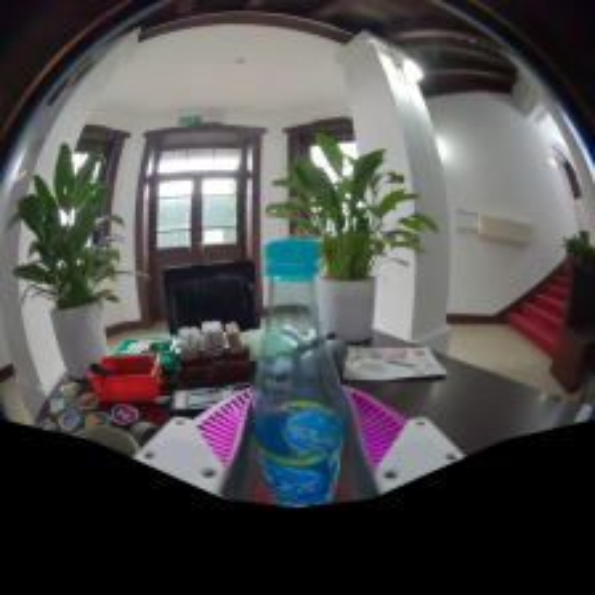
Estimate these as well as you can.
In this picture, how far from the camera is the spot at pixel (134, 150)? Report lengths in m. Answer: 2.14
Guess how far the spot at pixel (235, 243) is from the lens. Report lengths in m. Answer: 3.37
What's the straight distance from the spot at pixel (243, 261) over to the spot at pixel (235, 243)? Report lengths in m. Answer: 2.52
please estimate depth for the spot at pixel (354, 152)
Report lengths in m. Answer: 2.72
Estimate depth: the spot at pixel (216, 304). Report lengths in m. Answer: 0.88
